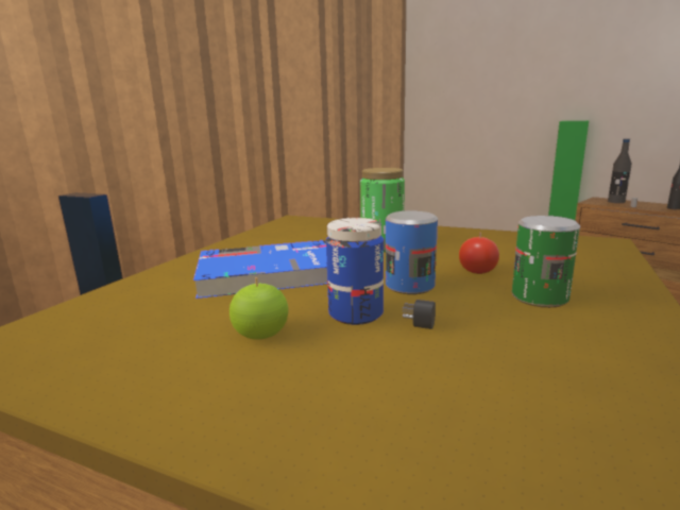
Is the gap between the camera and the point at (453, 414) smaller than 15 cm? Yes or no? no
Does the can near (410, 252) lie beyond 90 cm of the camera? Yes or no? no
checking depth order, the book near (262, 265) or the plug near (421, 313) nearer the camera? plug
What's the distance to the jar near (355, 270) from the camera position, in centimetres? No need to be exact. Digits only. 51
